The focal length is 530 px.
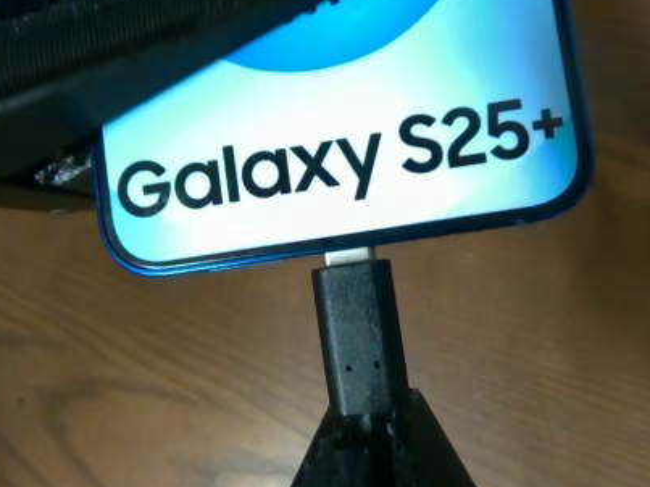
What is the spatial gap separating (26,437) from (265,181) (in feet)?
1.10

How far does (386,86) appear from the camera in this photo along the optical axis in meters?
0.08

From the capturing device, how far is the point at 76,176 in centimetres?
9.5

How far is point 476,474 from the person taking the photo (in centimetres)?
25.7

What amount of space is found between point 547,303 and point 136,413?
0.798 feet

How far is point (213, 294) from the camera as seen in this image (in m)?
0.32

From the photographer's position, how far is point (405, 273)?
0.29 metres

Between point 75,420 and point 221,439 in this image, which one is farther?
point 75,420

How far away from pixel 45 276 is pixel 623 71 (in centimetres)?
37.8

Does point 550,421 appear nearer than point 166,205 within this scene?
No

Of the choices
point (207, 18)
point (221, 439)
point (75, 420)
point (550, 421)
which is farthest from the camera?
point (75, 420)

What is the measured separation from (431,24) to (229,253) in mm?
45

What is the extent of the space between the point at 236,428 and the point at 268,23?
0.26 m

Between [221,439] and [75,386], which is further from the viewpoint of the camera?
[75,386]

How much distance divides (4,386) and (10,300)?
55 mm

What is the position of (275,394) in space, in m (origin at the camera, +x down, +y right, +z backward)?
(0.085, -0.027, -0.296)

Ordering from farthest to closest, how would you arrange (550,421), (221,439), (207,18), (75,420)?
(75,420) > (221,439) > (550,421) > (207,18)

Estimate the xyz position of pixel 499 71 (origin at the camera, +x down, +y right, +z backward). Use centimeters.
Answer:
(-2.5, 2.6, -7.6)

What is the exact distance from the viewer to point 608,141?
27.7 cm

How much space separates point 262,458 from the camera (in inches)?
11.38

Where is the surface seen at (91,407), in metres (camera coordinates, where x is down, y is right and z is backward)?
(0.099, -0.140, -0.325)

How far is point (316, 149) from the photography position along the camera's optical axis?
0.254 feet

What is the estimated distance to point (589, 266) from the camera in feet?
0.87
